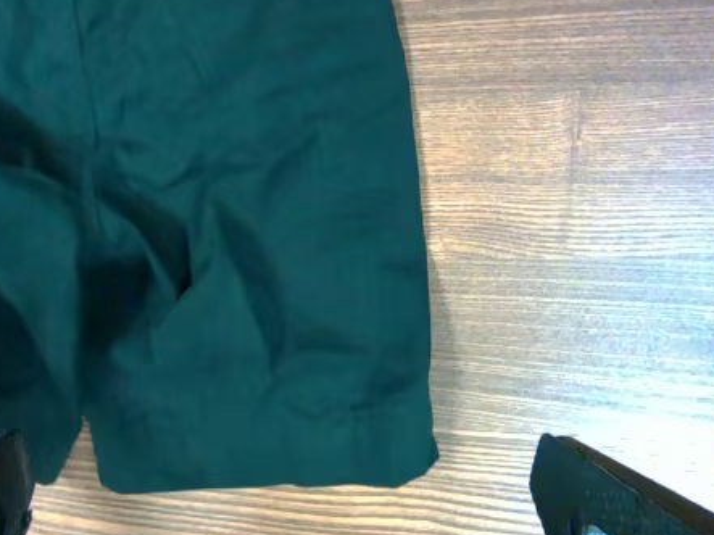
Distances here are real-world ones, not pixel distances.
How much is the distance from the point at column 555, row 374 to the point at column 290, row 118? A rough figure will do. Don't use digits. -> twenty-four centimetres
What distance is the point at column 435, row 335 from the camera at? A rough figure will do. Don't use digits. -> thirty-six centimetres
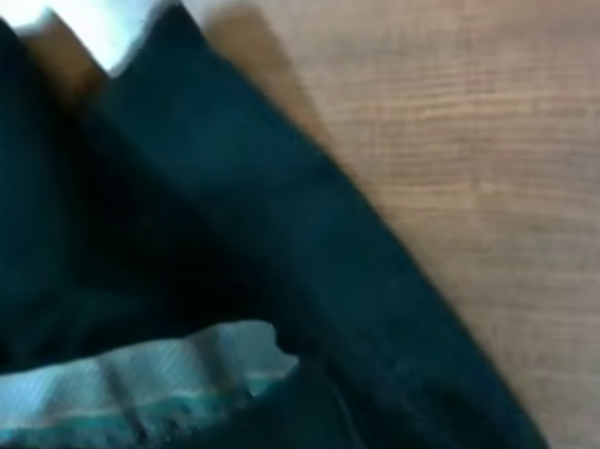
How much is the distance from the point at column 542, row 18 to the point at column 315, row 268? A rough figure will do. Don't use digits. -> nine centimetres
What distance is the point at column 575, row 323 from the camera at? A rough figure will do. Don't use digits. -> eighteen centimetres
